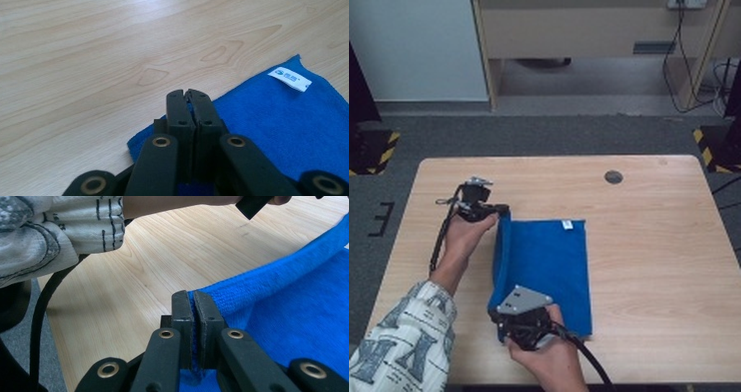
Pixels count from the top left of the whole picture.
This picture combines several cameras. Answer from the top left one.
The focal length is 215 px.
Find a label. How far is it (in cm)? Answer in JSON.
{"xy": [291, 79], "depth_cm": 20.5}
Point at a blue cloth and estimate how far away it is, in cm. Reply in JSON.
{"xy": [289, 125], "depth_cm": 18.9}
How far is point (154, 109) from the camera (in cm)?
17.4
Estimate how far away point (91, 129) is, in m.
0.155
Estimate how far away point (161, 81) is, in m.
0.188
